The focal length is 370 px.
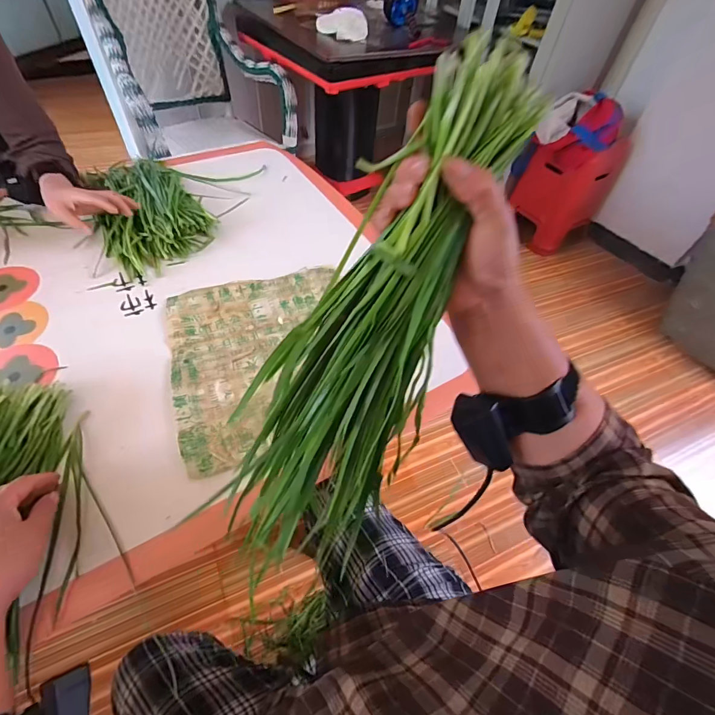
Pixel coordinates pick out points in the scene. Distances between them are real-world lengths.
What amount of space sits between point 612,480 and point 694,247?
1.754 meters

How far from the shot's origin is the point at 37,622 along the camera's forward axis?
32.7 centimetres

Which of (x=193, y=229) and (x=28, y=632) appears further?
(x=193, y=229)

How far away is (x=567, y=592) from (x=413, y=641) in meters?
0.121

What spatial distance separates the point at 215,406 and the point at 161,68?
5.688ft

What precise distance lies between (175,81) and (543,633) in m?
2.077

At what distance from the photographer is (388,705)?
0.738ft

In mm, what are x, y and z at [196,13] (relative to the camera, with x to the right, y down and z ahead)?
(-627, -1341, 1449)

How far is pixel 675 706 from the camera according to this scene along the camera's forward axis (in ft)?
0.533

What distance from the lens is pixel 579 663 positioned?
7.65 inches

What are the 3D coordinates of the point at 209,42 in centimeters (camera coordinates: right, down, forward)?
(-60.2, -127.9, 150.9)

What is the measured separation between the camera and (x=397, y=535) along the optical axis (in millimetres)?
573

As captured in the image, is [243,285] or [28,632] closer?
[28,632]

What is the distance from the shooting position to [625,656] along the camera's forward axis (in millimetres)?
185

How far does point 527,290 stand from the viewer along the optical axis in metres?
0.266

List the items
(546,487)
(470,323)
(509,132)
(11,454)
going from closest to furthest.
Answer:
(509,132), (470,323), (546,487), (11,454)

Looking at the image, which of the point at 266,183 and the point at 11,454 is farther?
the point at 266,183

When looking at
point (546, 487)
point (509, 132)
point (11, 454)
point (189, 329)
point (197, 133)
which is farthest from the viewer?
point (197, 133)

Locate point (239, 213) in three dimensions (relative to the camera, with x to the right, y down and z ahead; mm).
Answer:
(-224, -273, 704)

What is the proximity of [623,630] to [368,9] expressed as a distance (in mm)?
2192

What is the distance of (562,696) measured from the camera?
0.619ft

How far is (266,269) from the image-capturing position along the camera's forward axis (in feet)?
2.001

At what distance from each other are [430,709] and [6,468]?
0.438 meters
